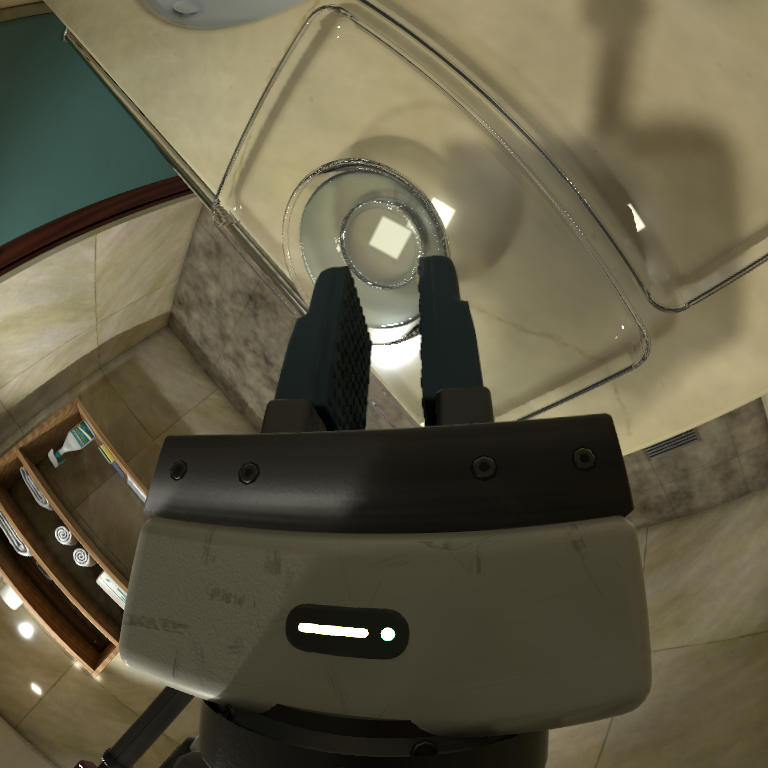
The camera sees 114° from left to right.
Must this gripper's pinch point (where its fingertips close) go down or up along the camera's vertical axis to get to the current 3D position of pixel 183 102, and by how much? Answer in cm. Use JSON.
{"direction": "up", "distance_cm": 21.9}

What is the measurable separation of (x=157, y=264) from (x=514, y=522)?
191.1 centimetres

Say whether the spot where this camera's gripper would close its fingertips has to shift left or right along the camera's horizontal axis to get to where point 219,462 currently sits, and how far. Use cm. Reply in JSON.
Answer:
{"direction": "left", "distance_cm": 3.6}

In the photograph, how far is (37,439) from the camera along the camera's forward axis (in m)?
1.250

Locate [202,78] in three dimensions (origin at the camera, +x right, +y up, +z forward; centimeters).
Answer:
(-14.8, 24.9, 22.1)

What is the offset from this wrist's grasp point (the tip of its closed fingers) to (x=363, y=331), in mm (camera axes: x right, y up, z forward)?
(-10, -9, 0)

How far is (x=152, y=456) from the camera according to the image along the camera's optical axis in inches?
71.41

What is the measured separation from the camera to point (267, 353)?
1750mm

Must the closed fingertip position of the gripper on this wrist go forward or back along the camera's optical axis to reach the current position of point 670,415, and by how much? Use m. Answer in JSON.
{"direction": "forward", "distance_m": 0.068}

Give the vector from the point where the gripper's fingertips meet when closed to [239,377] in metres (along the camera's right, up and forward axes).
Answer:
(-0.791, 0.009, 1.877)

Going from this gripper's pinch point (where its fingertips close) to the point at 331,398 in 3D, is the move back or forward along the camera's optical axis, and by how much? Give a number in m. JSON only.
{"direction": "back", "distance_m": 0.041}

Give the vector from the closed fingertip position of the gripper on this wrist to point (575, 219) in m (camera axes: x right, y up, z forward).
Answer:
(0.097, 0.059, 0.043)

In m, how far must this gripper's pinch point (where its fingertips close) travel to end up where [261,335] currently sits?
1.680

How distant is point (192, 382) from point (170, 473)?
2330 millimetres

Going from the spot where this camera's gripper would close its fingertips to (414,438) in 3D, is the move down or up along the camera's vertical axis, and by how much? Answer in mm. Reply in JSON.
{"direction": "down", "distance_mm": 36}

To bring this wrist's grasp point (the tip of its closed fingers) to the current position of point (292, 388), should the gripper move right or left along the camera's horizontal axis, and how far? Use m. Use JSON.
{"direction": "left", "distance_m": 0.024}

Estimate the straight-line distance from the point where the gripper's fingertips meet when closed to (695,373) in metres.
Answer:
0.187

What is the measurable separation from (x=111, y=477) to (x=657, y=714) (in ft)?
7.999

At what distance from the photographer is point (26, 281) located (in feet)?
2.814

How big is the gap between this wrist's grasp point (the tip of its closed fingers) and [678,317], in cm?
16.3
